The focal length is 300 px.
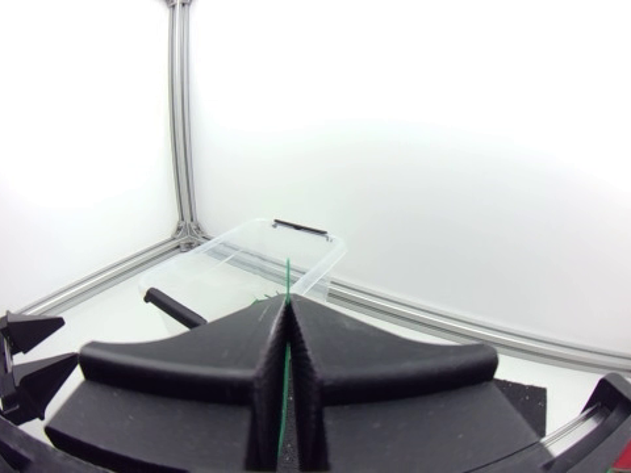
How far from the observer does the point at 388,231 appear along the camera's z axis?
0.573m

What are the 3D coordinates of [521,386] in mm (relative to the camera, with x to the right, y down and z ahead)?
(366, 266, 383)

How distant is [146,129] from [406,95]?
0.626 m

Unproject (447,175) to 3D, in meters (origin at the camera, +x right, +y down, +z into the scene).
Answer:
(0.231, -0.103, 0.477)

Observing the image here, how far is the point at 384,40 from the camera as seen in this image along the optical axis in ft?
1.422

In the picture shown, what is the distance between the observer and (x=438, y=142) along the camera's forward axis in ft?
1.524

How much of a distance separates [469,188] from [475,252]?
0.120m

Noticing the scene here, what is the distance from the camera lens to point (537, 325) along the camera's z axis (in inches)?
18.41

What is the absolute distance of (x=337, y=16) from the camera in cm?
45.0

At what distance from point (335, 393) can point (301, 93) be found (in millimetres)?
598

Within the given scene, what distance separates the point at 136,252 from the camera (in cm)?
70.8

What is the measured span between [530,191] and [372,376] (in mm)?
524

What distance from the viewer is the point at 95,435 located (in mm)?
26

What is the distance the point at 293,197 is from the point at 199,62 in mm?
446

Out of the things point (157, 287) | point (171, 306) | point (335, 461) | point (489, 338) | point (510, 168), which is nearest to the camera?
point (335, 461)

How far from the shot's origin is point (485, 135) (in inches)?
16.47

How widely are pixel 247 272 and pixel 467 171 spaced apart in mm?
441

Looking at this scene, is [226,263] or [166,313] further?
[226,263]

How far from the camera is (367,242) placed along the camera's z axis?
1.974 feet

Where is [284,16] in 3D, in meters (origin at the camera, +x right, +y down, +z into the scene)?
(-0.055, -0.455, 0.494)

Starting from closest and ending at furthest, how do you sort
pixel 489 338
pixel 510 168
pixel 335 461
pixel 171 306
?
pixel 335 461
pixel 171 306
pixel 510 168
pixel 489 338

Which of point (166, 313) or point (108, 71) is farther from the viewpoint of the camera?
point (108, 71)

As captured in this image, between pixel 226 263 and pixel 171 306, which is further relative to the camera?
pixel 226 263
